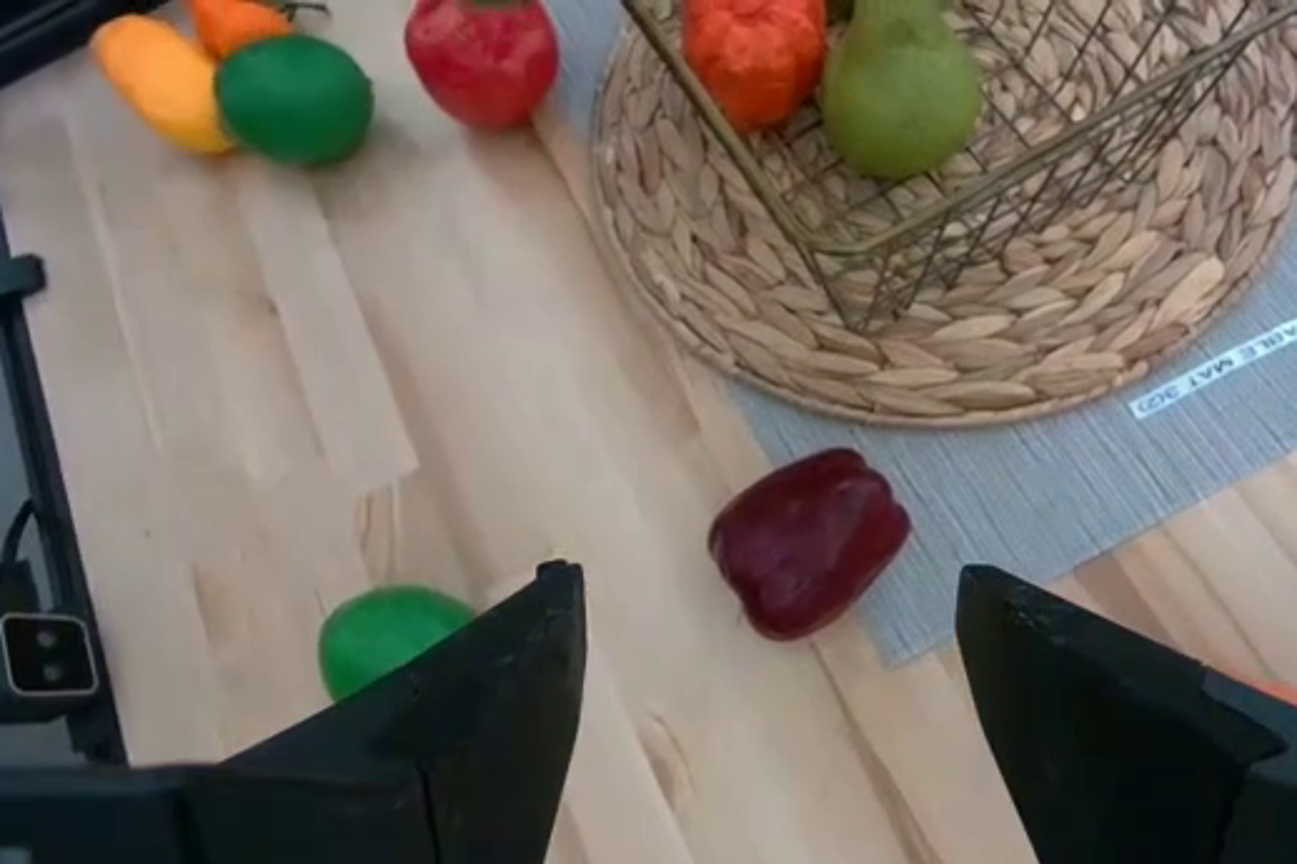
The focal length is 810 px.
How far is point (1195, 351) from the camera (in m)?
0.387
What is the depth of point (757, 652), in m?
0.378
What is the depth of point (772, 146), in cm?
44.3
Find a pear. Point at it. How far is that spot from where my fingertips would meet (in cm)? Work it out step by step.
Where the fingertips would meet: at (784, 596), depth ≈ 10.9 cm
Pear: at (900, 91), depth ≈ 36.8 cm
Ahead = object depth − fingertip depth = 36.8 − 10.9 = 25.9 cm
Right of the fingertips ≈ 7.8 cm
Down from the fingertips ≈ -18.6 cm
Total distance = √(ahead² + right² + down²) = √(25.9² + 7.8² + (-18.6)²) = 32.8 cm
